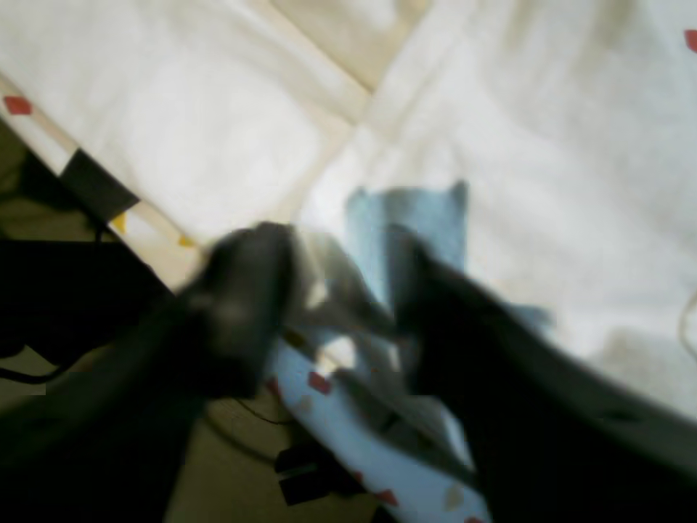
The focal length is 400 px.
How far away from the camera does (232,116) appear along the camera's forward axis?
0.13 m

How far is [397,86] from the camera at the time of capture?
127mm

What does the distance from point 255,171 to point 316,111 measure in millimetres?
29

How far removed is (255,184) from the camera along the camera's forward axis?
0.13 m

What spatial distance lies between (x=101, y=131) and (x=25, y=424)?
109mm

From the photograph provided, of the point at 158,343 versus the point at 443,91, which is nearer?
the point at 158,343

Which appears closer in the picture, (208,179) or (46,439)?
(46,439)

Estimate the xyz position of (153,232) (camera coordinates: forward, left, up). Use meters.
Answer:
(0.138, 0.070, 0.011)

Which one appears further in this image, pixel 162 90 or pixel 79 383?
pixel 162 90

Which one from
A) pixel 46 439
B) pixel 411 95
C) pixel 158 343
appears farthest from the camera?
pixel 411 95

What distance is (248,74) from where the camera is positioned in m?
0.13

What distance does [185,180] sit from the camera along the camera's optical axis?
132 millimetres

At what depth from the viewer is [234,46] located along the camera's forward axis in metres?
0.13

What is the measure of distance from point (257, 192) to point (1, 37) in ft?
0.34

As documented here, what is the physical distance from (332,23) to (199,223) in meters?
0.08

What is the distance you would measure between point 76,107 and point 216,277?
95 millimetres

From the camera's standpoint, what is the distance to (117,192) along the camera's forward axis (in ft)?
0.44

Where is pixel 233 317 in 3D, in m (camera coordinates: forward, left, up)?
(0.080, 0.024, -0.011)

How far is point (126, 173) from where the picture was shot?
5.09 inches

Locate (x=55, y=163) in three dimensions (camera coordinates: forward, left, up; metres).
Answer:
(0.136, 0.105, 0.035)

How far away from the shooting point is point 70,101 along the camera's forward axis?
128 mm

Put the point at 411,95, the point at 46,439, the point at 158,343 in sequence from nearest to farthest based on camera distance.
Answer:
the point at 46,439
the point at 158,343
the point at 411,95

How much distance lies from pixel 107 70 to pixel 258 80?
0.166 feet
